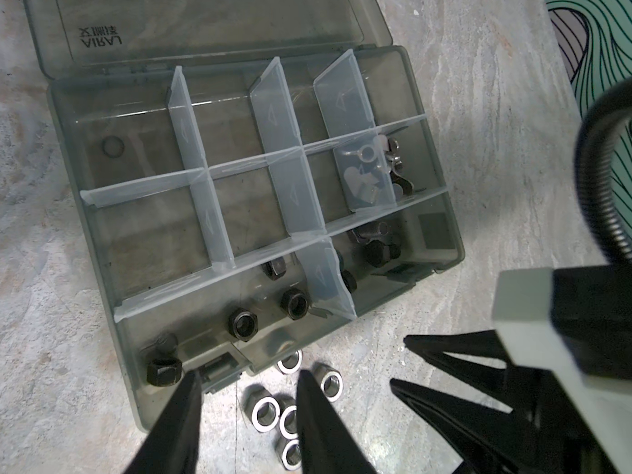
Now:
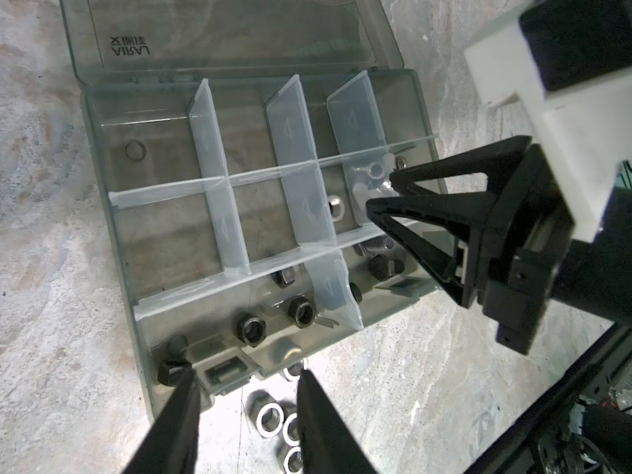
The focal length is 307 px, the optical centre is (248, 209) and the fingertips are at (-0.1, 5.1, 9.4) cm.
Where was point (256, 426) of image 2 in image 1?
[252, 421]
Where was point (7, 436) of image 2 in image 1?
out of view
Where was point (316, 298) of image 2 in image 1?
[309, 288]
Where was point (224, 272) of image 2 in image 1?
[212, 267]
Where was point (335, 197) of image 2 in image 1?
[326, 183]
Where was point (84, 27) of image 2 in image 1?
[50, 19]
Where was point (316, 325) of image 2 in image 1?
[309, 316]
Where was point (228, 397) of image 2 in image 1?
[220, 394]
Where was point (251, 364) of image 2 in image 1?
[241, 360]
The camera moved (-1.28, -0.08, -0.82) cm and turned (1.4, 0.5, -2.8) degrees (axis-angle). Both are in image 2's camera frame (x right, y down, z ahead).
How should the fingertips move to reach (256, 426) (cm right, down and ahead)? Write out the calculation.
Match in image 1: (252, 421)
Lens distortion: small
With the camera's turn undone = (252, 421) rotated by (-1.4, -0.5, 2.8) degrees = (239, 432)
Parallax in x = 239 − 256 = -17 px
Pixels from centre = 239 − 248 = -9 px
Depth = (focal length × move right − pixels from centre × move ahead) ÷ parallax = (307 × (-1.28) − (-9) × (-0.82)) ÷ (-17) = (-392.96 − 7.38) ÷ (-17) = -400.34 ÷ (-17) = 23.5 cm
Right of the camera ≈ 0.7 cm
Down from the camera ≈ 15.6 cm
From the fingertips = (right, down, depth) − fingertips = (0.7, 15.6, 23.5) − (-0.1, 5.1, 9.4) = (0.8, 10.5, 14.1) cm
Would the fingertips close on that exact spot? no
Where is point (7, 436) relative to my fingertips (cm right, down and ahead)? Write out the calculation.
Match in image 1: out of view, so can't triangulate
Depth ≈ 18.7 cm
Right of the camera ≈ -14.7 cm
Down from the camera ≈ 13.0 cm
From the fingertips = (right, down, depth) − fingertips = (-14.7, 13.0, 18.7) − (-0.1, 5.1, 9.4) = (-14.6, 7.9, 9.3) cm
Would the fingertips close on that exact spot? no
